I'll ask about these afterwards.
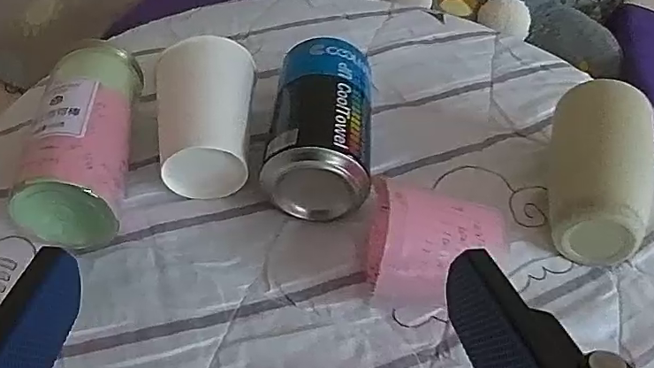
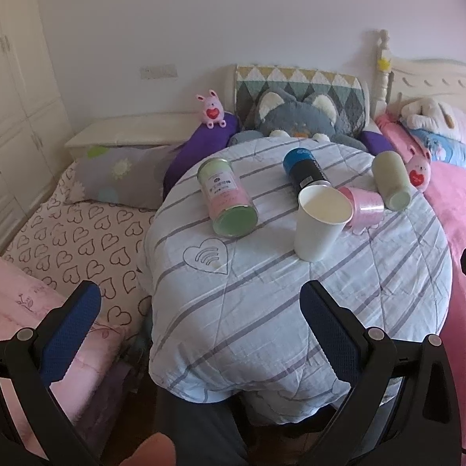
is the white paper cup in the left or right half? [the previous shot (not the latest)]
left
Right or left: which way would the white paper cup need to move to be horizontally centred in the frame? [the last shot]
left
